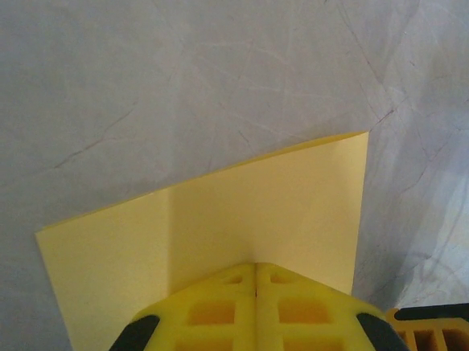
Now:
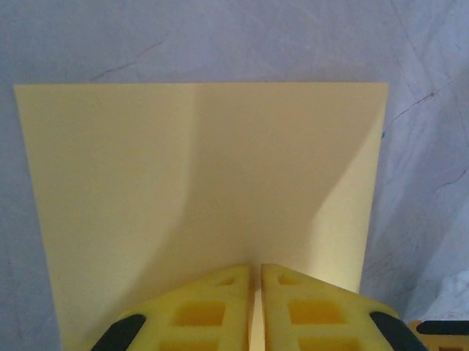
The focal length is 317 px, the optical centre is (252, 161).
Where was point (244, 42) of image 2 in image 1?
[215, 97]
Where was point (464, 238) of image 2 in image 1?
[424, 232]
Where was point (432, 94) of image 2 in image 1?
[392, 111]
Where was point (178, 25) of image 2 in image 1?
[146, 92]
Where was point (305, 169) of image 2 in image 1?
[282, 207]
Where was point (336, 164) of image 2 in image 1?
[310, 195]
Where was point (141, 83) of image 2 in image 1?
[111, 160]
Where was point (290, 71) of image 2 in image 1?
[261, 116]
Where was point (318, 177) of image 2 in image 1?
[294, 211]
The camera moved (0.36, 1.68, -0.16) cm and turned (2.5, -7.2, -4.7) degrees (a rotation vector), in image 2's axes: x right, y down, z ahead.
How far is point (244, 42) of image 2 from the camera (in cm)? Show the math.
Match in image 1: (215, 97)
Lens distortion: small
Without the rotation = (215, 97) rotated by (-2.5, 7.2, 4.7) degrees = (260, 110)
Disparity in y = 110 - 42 = 68 px
Pixels from centre = 110 - 161 = -51 px
Depth = (focal length * move down - pixels from centre * move ahead) / disparity = (317 * 1.68 - (-51) * (-0.16)) / 68 = (532.56 - 8.16) / 68 = 524.4 / 68 = 7.7 cm
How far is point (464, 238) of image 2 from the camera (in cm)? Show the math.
Match in image 1: (424, 232)
Lens distortion: small
Without the rotation = (424, 232) rotated by (-2.5, 7.2, 4.7) degrees = (474, 270)
Disparity in y = 270 - 238 = 32 px
Pixels from centre = 270 - 161 = 109 px
Depth = (focal length * move down - pixels from centre * move ahead) / disparity = (317 * 1.68 - 109 * (-0.16)) / 32 = (532.56 - (-17.44)) / 32 = 550 / 32 = 17.2 cm
